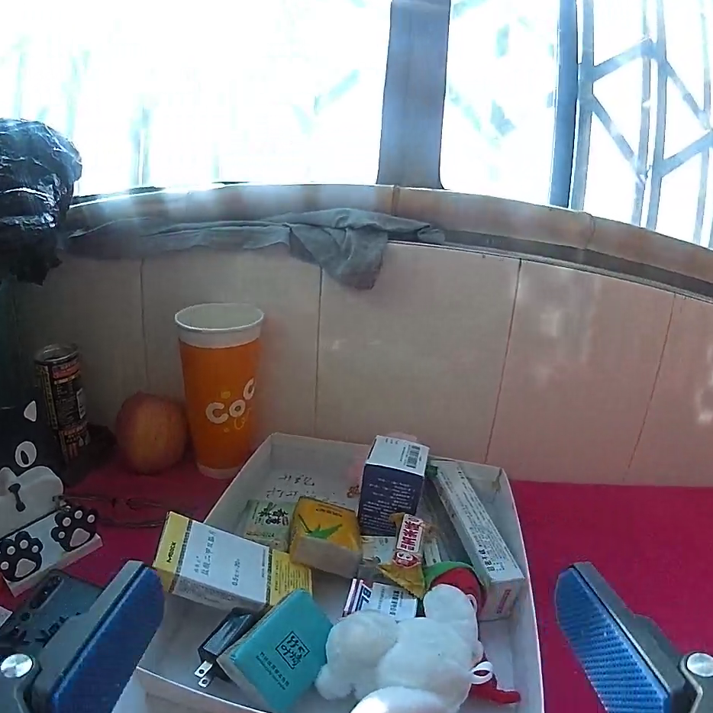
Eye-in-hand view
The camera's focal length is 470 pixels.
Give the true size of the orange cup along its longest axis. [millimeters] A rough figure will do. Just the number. 182
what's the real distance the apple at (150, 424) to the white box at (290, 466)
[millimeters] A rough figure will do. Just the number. 155
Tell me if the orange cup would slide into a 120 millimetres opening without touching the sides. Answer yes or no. Yes
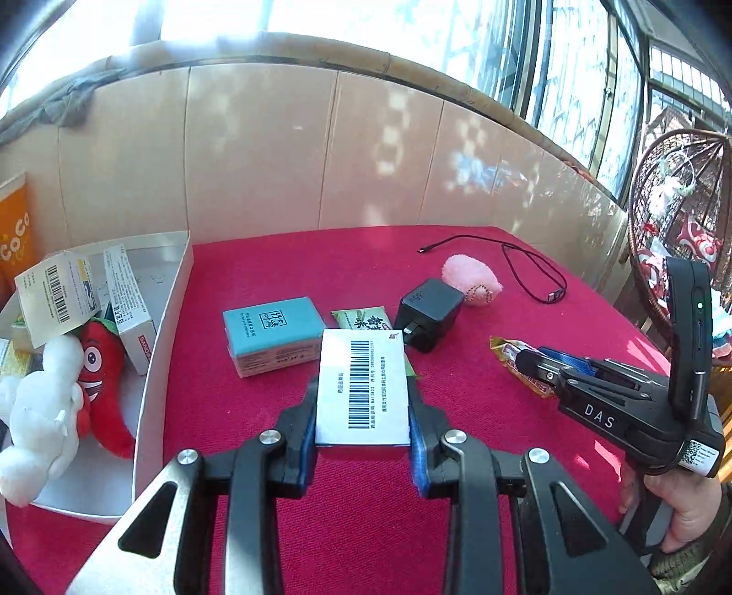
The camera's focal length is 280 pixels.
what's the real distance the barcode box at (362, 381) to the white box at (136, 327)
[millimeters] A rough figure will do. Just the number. 163
